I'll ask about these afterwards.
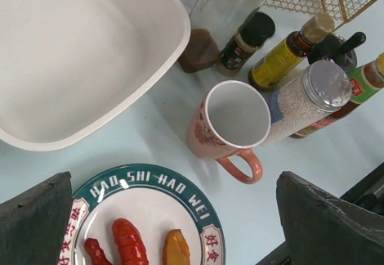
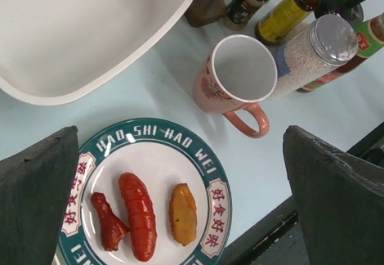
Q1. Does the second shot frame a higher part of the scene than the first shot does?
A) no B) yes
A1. A)

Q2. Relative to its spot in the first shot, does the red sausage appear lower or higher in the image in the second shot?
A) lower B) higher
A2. B)

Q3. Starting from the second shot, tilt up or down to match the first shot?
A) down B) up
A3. B)

